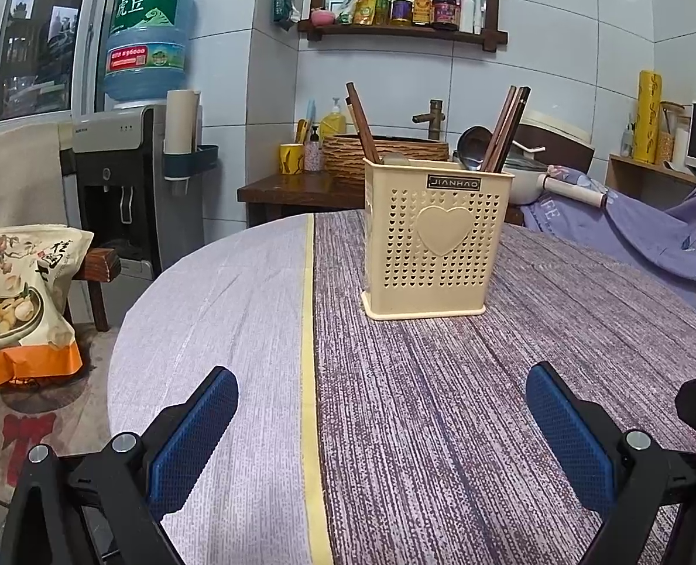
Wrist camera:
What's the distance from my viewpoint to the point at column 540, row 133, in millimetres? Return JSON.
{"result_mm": 926}
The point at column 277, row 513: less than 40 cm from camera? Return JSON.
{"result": true}
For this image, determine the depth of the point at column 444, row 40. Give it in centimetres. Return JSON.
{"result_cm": 106.7}
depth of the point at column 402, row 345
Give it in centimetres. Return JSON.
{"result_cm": 32.3}
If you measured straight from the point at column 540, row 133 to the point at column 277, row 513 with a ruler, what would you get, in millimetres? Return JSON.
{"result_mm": 1150}
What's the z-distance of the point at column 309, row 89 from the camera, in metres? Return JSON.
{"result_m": 1.243}
